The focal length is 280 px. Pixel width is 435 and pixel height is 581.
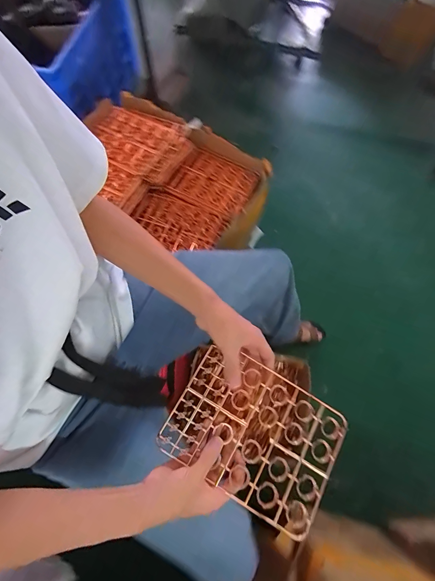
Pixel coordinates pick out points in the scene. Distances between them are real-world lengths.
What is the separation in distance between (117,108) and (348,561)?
1.257m

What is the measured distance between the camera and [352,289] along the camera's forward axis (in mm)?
1260

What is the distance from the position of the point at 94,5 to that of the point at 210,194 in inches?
38.89

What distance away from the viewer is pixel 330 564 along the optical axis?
1.985ft

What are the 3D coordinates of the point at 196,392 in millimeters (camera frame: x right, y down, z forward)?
(-30, 145, 399)

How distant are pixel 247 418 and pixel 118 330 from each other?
0.236m

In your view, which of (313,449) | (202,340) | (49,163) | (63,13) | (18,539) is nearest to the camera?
(49,163)

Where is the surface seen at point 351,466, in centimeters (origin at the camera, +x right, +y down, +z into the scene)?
(48.9, 63.9, 102.0)

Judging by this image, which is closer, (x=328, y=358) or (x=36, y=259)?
(x=36, y=259)

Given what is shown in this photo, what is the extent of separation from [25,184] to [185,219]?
20.88 inches

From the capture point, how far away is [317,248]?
1.317m

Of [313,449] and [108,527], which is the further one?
[313,449]

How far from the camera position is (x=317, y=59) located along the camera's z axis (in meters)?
1.410

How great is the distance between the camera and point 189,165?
0.798 meters

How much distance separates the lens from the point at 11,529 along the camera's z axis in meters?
0.306

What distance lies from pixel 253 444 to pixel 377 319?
107.8 cm

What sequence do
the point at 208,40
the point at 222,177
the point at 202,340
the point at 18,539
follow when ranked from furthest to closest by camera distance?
the point at 208,40 → the point at 222,177 → the point at 202,340 → the point at 18,539

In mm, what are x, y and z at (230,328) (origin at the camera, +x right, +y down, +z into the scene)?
(17, 52, 380)

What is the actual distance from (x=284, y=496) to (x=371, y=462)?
0.854 metres

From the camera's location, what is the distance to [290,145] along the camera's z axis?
1399 mm

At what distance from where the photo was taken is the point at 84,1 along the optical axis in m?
1.170

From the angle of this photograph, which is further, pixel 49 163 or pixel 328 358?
pixel 328 358

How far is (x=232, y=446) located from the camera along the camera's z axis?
1.255 ft
